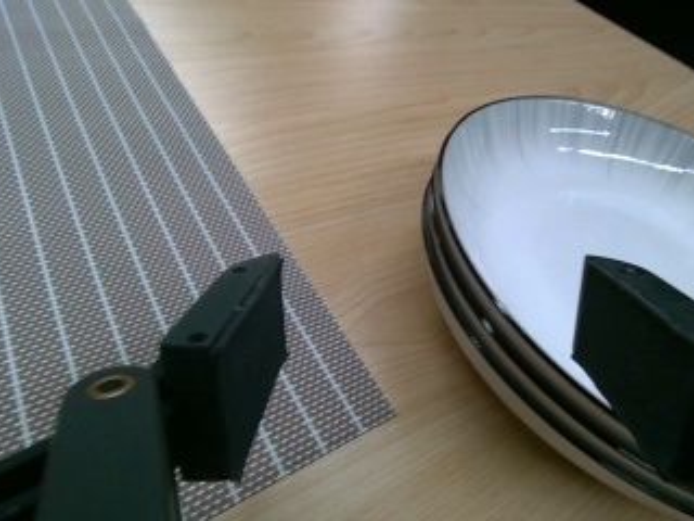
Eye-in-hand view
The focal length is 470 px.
point-to-point distance point (580,417)–the plate located at (627,207) (m) = 0.139
the plate located at (627,207) distance from viewpoint (m) = 0.204
point (241,437) range from camera (m) = 0.077
nearer the camera, point (400,183) or point (580,417) = point (580,417)
point (400,113) depth value (m) = 0.270
